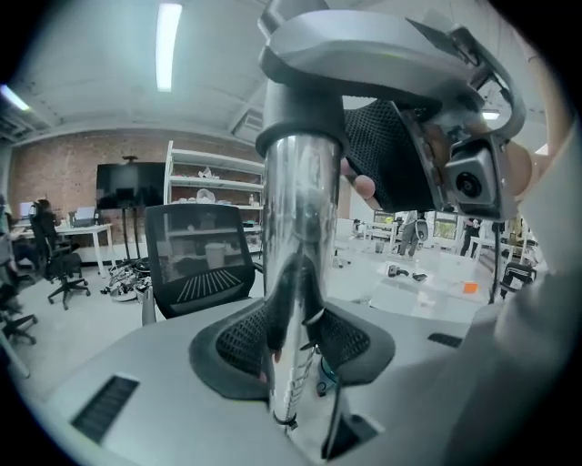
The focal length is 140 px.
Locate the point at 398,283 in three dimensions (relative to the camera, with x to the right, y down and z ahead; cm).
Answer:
(107.9, 51.8, 111.1)

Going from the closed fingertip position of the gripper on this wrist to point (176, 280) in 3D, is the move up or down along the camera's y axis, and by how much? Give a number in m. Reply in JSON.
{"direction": "down", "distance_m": 0.160}

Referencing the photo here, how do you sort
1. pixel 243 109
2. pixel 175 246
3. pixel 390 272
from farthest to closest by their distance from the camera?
1. pixel 243 109
2. pixel 390 272
3. pixel 175 246

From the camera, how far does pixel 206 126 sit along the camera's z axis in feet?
7.661

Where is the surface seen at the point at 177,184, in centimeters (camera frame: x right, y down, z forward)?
(-215.7, -90.8, 216.4)

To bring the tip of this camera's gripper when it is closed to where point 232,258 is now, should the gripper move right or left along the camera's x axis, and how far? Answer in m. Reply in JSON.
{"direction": "left", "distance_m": 0.313}

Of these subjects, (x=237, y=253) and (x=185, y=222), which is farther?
(x=237, y=253)

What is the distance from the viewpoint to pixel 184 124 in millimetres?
2018

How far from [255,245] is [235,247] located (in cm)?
242.4

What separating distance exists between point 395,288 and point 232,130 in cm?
413.9

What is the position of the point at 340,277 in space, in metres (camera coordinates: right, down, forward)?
(0.838, 0.757, 2.138)

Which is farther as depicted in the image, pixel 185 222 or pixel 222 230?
pixel 222 230

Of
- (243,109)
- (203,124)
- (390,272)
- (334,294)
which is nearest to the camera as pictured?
(390,272)

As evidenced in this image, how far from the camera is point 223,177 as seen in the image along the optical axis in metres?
2.806

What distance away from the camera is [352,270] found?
95.07 inches

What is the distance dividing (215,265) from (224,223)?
0.750 feet

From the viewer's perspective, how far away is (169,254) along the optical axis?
0.485 m

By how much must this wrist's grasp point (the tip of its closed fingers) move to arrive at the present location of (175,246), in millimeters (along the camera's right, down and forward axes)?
(-518, 14, 407)

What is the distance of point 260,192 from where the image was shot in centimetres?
345.3

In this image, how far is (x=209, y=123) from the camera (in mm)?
2431

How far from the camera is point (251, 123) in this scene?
231.0 centimetres

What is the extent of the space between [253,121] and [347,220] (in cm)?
284.0

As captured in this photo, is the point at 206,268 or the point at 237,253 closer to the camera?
the point at 206,268

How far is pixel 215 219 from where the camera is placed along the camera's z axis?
689mm

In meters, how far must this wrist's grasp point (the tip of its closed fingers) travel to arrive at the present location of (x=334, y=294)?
1.800

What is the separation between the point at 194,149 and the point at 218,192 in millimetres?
1088

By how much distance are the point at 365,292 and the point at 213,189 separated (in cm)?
335.9
